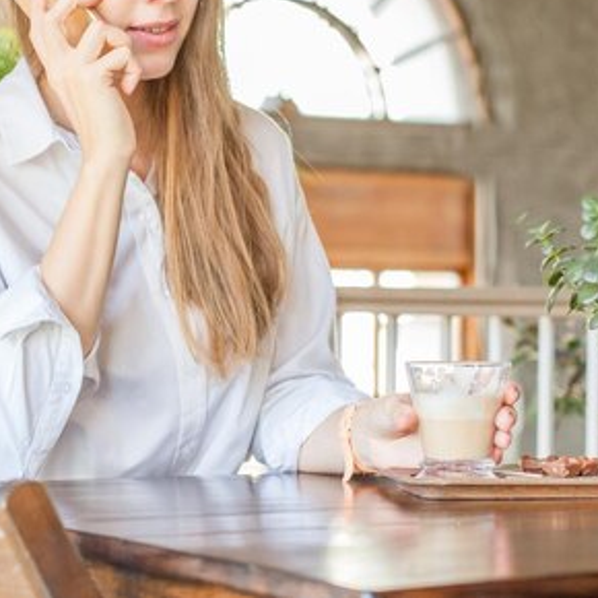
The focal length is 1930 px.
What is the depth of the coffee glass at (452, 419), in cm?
170.8
